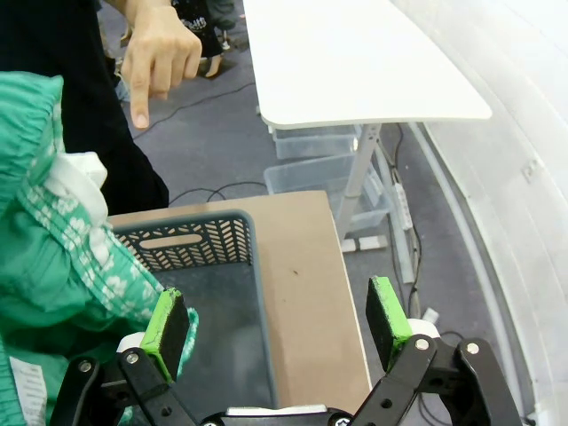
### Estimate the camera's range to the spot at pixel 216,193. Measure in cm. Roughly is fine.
165 cm

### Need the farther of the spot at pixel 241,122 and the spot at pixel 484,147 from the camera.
the spot at pixel 241,122

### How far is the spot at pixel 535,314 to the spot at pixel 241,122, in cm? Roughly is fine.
189 cm

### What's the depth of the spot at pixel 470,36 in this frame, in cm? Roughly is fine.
120 cm

